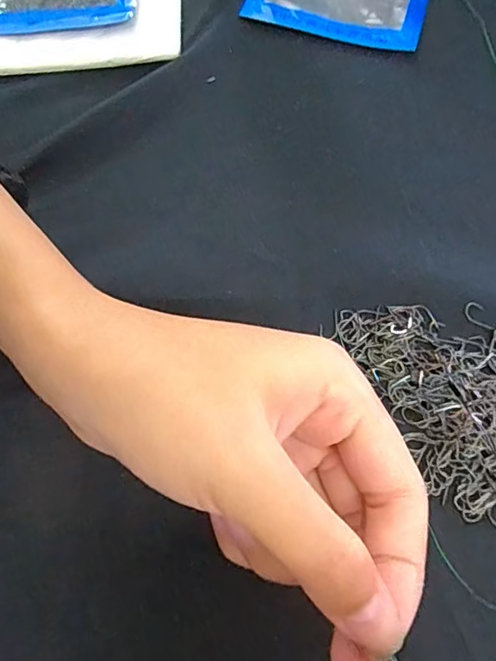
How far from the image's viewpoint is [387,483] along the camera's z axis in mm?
144

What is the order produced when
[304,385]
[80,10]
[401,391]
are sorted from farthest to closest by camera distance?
[80,10]
[401,391]
[304,385]

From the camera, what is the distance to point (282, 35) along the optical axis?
26.7 cm

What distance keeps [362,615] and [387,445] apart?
0.041 meters

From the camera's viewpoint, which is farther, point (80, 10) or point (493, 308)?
point (80, 10)

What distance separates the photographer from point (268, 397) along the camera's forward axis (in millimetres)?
132

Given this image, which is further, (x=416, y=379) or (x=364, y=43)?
(x=364, y=43)

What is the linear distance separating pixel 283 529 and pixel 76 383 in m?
0.060

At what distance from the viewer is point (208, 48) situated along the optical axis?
0.857 ft

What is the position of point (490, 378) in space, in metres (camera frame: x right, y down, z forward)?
(0.093, 0.017, 0.202)

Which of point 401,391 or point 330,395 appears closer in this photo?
point 330,395

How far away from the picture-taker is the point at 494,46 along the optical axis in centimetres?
26.9

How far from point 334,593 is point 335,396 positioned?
45 millimetres

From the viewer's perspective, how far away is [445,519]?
0.607 feet

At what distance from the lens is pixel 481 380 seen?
0.201m

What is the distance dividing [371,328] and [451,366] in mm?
33

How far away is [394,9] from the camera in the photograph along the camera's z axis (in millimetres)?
277

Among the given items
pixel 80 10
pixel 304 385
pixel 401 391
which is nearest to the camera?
pixel 304 385

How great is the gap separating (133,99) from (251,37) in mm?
77

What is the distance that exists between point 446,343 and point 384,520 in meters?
0.089

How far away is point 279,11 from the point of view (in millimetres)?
274

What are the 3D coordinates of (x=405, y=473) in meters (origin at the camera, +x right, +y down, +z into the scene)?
(0.043, 0.038, 0.144)

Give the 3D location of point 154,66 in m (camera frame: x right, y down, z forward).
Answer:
(-0.048, -0.137, 0.253)
